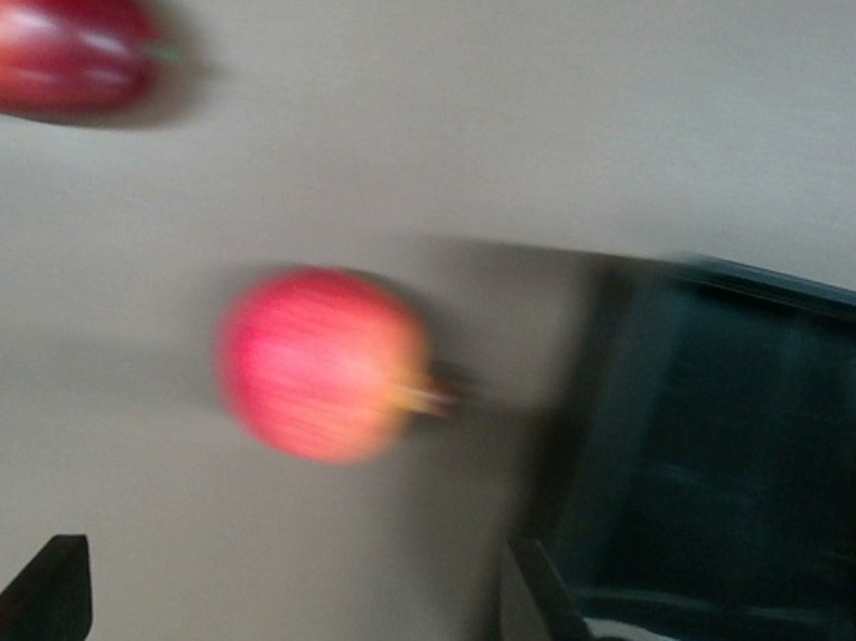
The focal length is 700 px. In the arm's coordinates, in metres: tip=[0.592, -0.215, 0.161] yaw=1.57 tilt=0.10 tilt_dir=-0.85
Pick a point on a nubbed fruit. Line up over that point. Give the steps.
Nubbed fruit: at (318, 367)
Where the gripper would land: (331, 438)
Offset right in the image ~ -0.003 m
Offset up in the image ~ 0.028 m
Image right, in the arm's axes = (cos(yaw), sin(yaw)) = (cos(1.57), sin(1.57)) = (0.001, 1.000)
Image up, in the arm's axes = (-sin(yaw), cos(yaw)) = (-1.000, 0.001)
Move = offset right * image right + offset up * image up = -0.003 * (0.001, 1.000) + 0.028 * (-1.000, 0.001) = (-0.028, -0.003) m
Target = tip + move = (0.592, -0.215) + (-0.028, -0.003) = (0.564, -0.218) m
Distance to move = sqrt((-0.028)**2 + (-0.003)**2) = 0.028 m
Lined up already (within 0.02 m)? 0.028 >= 0.02, so no
